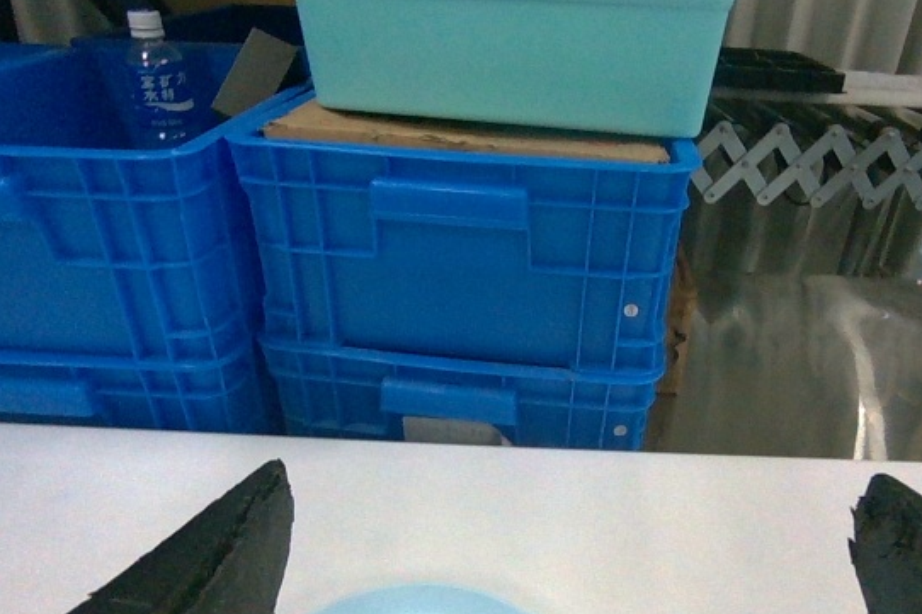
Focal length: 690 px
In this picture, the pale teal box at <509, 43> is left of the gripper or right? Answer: Left, I think.
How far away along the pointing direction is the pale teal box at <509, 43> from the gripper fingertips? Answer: Close to 43.8 cm.
